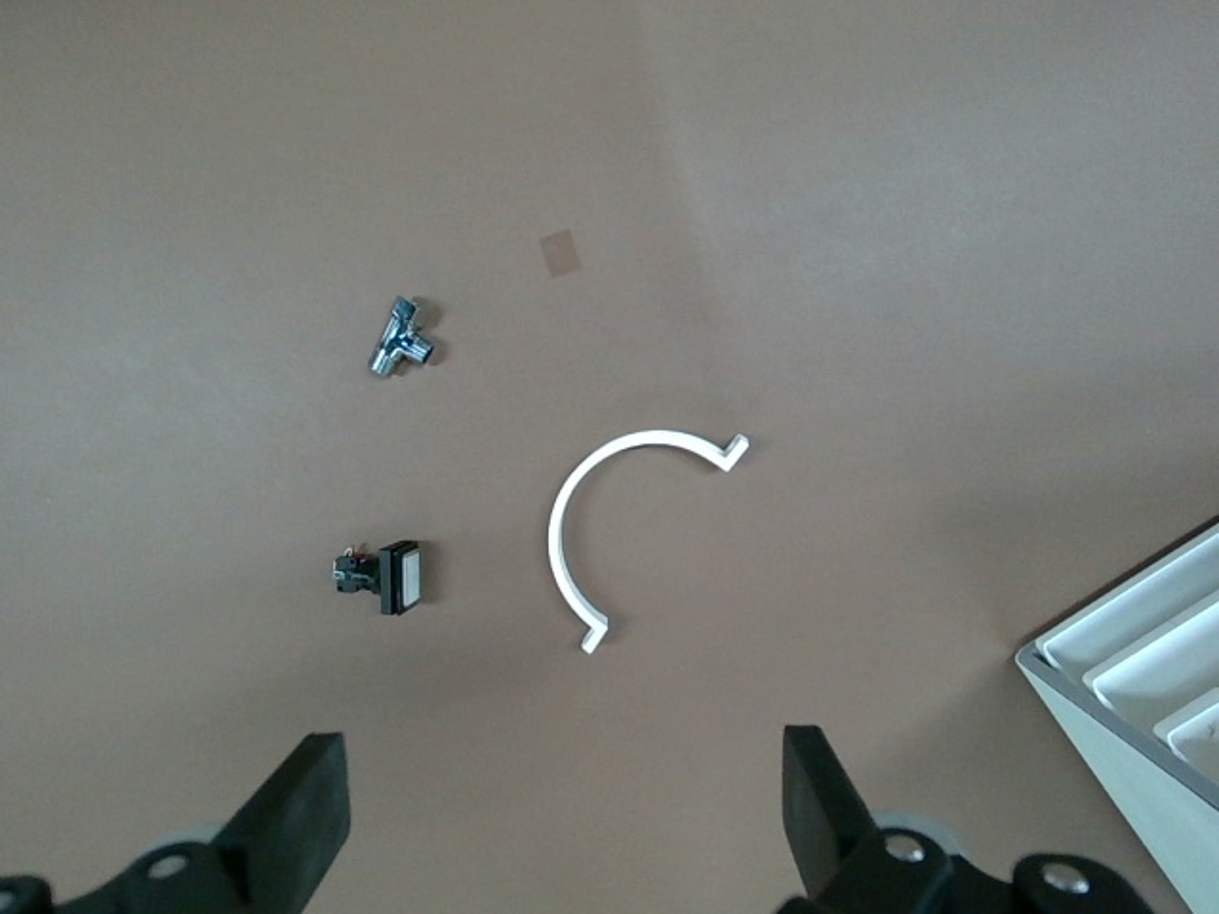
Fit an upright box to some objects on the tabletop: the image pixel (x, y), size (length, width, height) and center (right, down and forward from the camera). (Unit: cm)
white curved plastic part: [722, 457]; [19.4, 9.2, 2.2]; [0.8, 4.1, 55.0] cm

